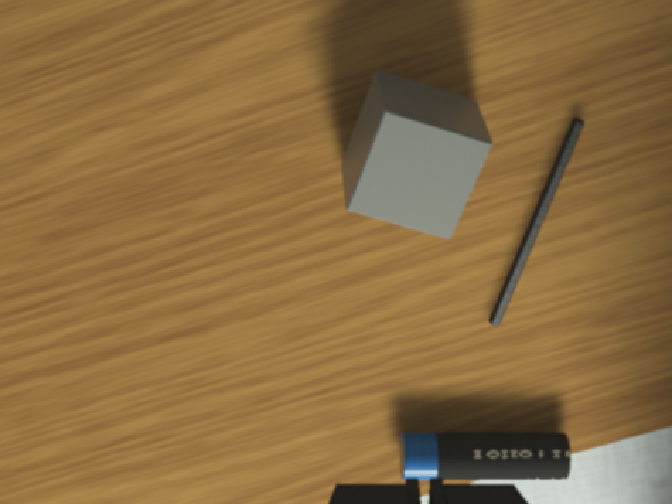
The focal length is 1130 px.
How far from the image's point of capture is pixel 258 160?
1.270 ft

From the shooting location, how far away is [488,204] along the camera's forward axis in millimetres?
399

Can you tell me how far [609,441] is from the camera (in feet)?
1.487

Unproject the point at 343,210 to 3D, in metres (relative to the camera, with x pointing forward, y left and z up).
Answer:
(0.398, -0.002, 0.015)

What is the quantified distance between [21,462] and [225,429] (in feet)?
0.269

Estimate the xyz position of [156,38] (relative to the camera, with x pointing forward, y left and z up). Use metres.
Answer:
(0.365, 0.057, 0.068)

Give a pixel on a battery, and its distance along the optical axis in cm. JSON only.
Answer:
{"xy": [485, 456], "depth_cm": 43.4}

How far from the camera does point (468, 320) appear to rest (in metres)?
0.422

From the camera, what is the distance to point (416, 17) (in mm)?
365

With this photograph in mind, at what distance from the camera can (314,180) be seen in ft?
1.285

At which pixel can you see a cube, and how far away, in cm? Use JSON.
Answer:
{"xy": [415, 155], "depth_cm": 34.9}

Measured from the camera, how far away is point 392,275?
0.411m

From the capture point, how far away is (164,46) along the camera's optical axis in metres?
0.366
